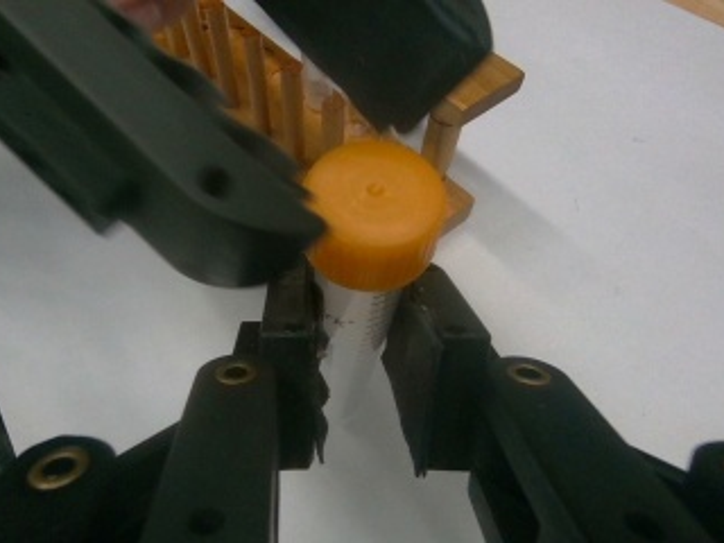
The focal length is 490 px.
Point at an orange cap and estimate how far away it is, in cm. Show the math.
Pixel: (374, 184)
Endpoints: (374, 141), (374, 290)
Span in the image = 290 − 141 = 149 px
Real span ≈ 1.8 cm
Distance from the camera = focal length × real span / span in the image = 490 × 1.8 / 149 = 5.9 cm
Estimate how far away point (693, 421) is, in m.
0.196
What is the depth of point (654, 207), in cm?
25.7
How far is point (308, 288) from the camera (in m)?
0.084
